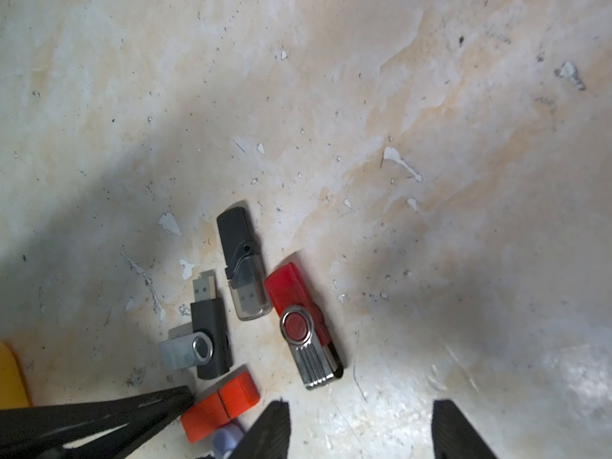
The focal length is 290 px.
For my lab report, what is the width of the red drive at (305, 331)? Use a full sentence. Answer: A gripper closing on the red drive at (305, 331) needs an opening of about 2 centimetres.
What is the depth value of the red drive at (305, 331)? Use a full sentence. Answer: The distance from the camera to the red drive at (305, 331) is 13 centimetres.
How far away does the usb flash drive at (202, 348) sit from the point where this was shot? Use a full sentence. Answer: The camera is separated from the usb flash drive at (202, 348) by 16 centimetres.
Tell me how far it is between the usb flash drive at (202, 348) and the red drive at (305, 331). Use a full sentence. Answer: The 3D distance between the usb flash drive at (202, 348) and the red drive at (305, 331) comes to 7 centimetres.
